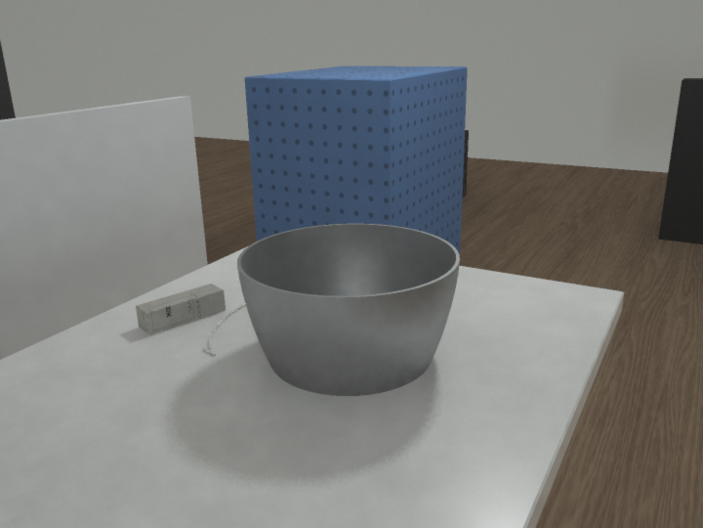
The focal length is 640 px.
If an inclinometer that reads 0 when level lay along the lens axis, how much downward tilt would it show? Approx. 20°
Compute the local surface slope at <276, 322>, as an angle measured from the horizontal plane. Approx. 80°
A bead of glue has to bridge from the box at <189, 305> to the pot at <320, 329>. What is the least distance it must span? Approx. 10.0cm
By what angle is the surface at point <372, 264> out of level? Approx. 78°
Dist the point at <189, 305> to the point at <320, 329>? Approx. 27.2cm
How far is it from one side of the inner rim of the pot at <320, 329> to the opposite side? Approx. 22.5cm
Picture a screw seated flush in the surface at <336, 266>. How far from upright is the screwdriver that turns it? Approx. 78°
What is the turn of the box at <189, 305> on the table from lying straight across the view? Approx. 41°
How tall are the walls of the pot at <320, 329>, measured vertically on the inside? Approx. 10.7cm
